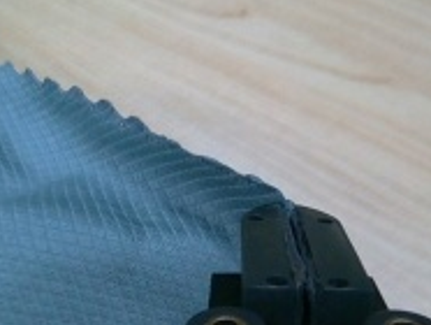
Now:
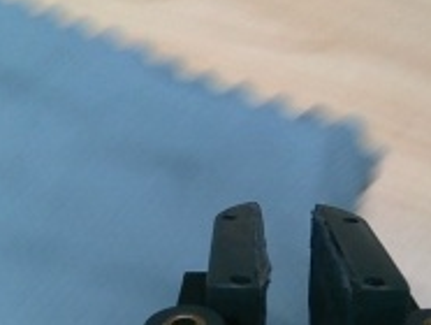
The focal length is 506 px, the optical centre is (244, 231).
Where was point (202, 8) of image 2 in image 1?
[264, 35]
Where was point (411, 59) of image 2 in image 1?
out of view
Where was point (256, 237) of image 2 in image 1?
on the gripper
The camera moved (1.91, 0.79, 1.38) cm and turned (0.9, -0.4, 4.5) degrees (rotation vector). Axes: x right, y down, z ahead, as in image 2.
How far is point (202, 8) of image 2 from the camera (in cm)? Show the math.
Same point in image 1: (264, 35)
Lens distortion: small
Corrected for the turn = (264, 35) rotated by (-0.9, 0.4, -4.5) degrees = (252, 43)
Parallax in x = 252 − 202 = 50 px
Pixels from centre = 252 − 244 = 8 px
Depth = (focal length × move right − pixels from centre × move ahead) ÷ parallax = (506 × 1.91 − 8 × 1.38) ÷ 50 = (966.46 − 11.04) ÷ 50 = 955.42 ÷ 50 = 19.1 cm
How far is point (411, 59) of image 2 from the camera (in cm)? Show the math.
Same point in image 1: out of view, so can't triangulate
Depth ≈ 17.3 cm
